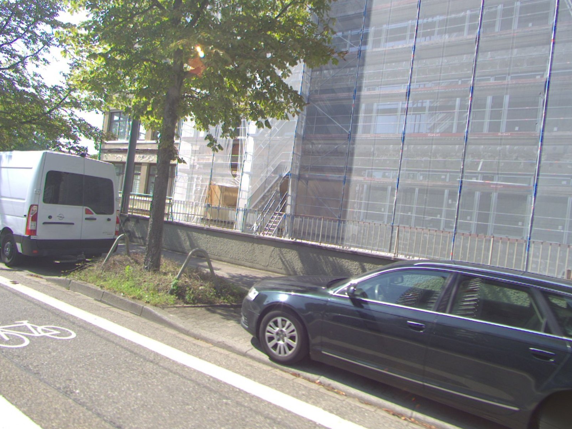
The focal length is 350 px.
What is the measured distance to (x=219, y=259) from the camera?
36.4 ft

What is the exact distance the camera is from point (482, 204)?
14026 millimetres

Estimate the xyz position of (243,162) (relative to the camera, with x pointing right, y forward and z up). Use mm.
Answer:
(-2313, 19248, 2734)

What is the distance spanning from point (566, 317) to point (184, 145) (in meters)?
22.7

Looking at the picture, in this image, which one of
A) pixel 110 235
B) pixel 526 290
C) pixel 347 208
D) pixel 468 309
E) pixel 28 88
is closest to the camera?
pixel 526 290

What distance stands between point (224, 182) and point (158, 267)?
16977 mm

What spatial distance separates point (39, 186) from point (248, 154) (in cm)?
1263

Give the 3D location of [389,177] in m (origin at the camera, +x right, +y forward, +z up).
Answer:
(4.75, 16.05, 1.63)

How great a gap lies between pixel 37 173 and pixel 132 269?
3.02 meters

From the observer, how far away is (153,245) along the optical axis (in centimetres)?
676

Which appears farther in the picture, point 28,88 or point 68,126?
point 68,126

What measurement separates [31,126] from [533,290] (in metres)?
16.4

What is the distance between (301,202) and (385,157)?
17.1 ft

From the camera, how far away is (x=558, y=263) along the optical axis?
1385cm

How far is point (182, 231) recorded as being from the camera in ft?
39.2

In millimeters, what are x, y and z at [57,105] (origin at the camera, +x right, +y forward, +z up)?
(-8158, 12880, 3733)

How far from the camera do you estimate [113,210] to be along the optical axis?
28.3ft

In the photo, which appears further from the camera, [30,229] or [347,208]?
[347,208]

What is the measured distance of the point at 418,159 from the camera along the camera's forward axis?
15.5m

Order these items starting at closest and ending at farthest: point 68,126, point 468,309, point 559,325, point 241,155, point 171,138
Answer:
point 559,325, point 468,309, point 171,138, point 68,126, point 241,155

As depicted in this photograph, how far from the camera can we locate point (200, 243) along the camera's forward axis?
11.5m

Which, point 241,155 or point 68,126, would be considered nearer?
point 68,126

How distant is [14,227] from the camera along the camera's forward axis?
749 cm
